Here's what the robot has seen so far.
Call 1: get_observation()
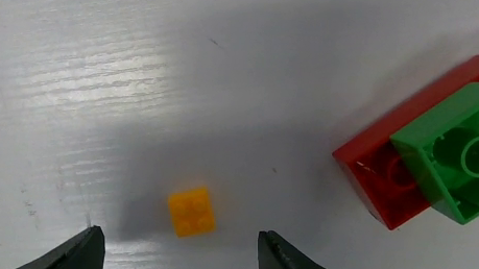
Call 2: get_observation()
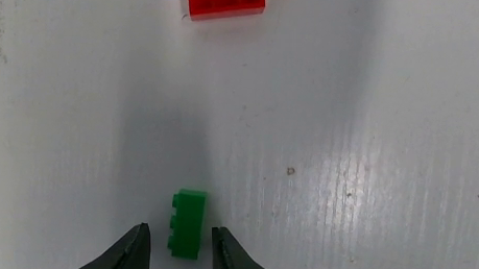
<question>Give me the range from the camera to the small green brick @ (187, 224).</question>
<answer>14.7 cm.</answer>
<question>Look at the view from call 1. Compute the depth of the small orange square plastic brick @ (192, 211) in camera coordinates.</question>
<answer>16.4 cm.</answer>
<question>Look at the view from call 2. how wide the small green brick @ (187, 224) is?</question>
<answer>1.2 cm.</answer>
